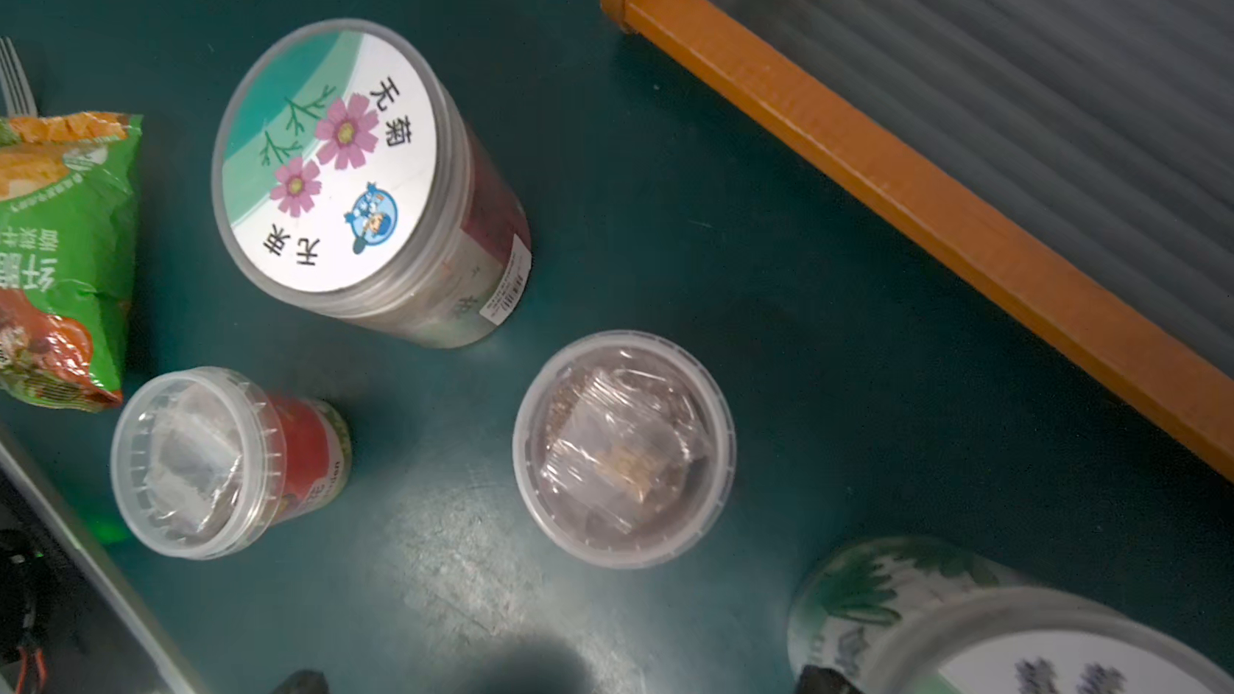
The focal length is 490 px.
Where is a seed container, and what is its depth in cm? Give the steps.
Position in the image: (623, 446)
Edges: (512, 449), (735, 449)
Size in the image = 735 - 512 = 223 px
Actual size ~ 6.9 cm
Distance = focal length * actual size / size in the image = 490 * 6.9 / 223 = 15.2 cm
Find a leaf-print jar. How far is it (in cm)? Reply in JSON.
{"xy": [977, 682], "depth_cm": 11.3}
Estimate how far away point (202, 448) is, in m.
0.20
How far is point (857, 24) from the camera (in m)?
0.20
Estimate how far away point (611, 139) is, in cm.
22.6
